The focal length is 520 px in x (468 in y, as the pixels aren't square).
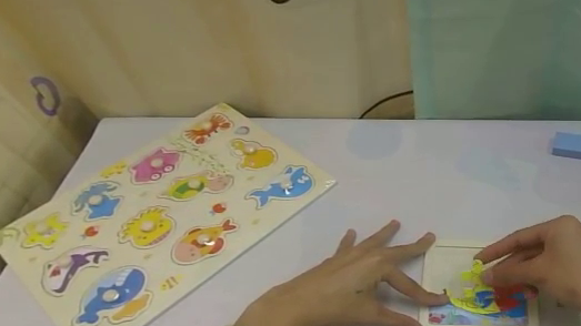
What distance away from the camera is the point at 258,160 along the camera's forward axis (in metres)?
0.644

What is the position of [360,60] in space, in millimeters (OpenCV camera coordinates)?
(81, -134, 614)

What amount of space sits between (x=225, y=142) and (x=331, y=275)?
29.5cm

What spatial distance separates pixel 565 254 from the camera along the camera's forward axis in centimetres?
35.7

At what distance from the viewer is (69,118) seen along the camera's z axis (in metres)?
0.817

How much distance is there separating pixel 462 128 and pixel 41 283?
48.2cm

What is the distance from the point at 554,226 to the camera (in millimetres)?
384

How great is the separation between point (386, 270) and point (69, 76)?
0.490m

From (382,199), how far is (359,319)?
178 millimetres

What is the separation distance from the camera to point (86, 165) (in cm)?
69.8

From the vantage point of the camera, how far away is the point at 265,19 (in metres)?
0.601

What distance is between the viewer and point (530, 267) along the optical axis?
0.384 metres

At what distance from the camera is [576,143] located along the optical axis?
0.542 meters

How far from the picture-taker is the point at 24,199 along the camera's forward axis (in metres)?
0.711

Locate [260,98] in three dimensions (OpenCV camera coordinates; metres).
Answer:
(-0.034, -0.091, 0.707)

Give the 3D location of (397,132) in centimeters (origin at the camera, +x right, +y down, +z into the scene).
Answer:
(13.0, -4.3, 63.7)

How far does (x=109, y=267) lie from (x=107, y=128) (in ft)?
0.752
